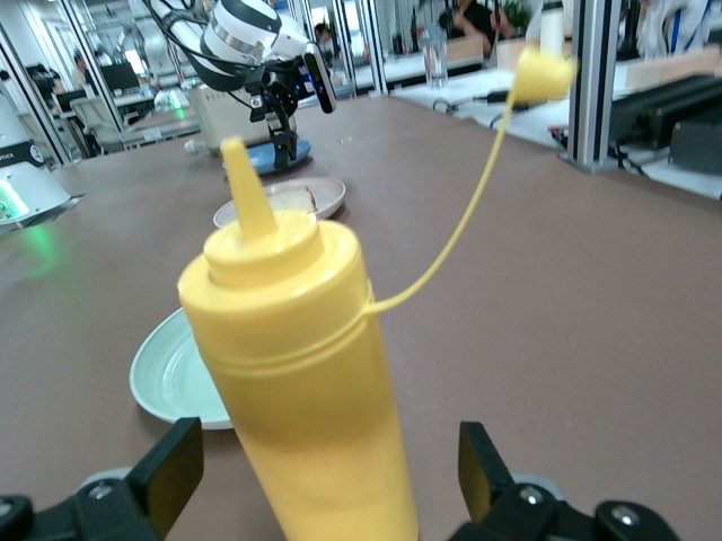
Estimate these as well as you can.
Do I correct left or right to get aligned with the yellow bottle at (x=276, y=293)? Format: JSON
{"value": "left"}
